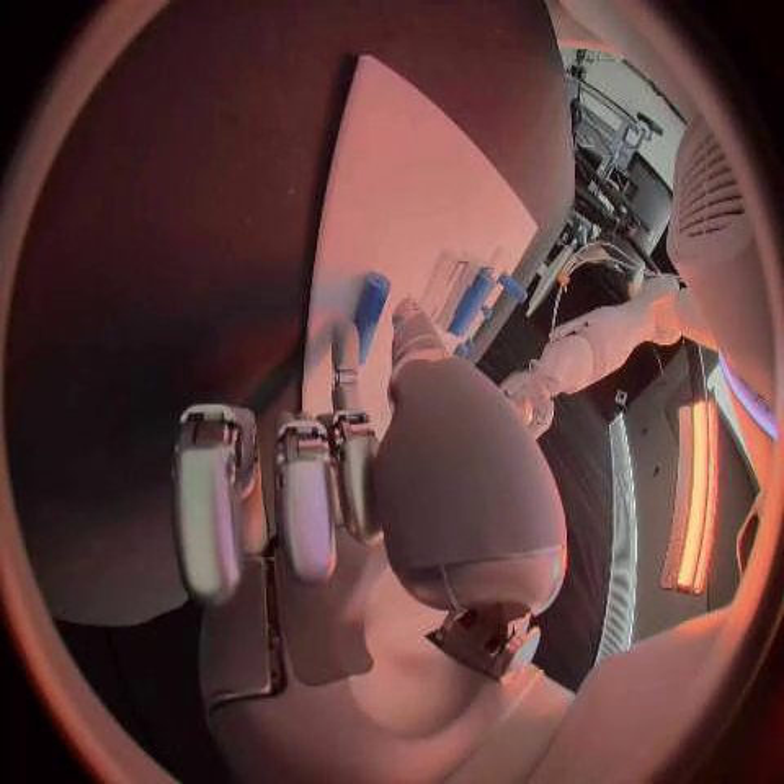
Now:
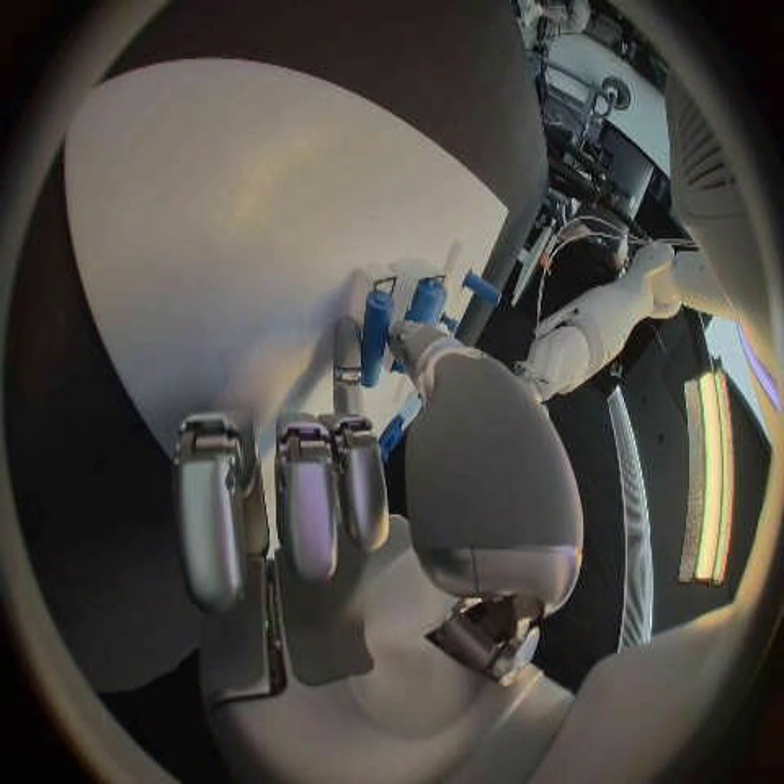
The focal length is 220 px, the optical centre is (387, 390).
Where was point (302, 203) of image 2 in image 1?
[434, 198]
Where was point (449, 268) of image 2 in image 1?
[494, 264]
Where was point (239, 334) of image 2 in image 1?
[380, 267]
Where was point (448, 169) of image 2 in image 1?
[505, 192]
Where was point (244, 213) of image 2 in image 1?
[409, 192]
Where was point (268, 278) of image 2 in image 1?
[406, 238]
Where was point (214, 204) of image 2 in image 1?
[399, 180]
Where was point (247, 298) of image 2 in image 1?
[393, 245]
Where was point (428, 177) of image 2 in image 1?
[493, 197]
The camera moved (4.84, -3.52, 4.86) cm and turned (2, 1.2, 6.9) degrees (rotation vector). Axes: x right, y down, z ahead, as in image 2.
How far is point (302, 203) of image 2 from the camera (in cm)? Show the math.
In image 1: (434, 198)
Lens distortion: too large to triangulate
Estimated depth ≈ 7.1 cm
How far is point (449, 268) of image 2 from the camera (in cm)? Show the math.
In image 1: (494, 264)
Lens distortion: too large to triangulate
Estimated depth ≈ 20.2 cm
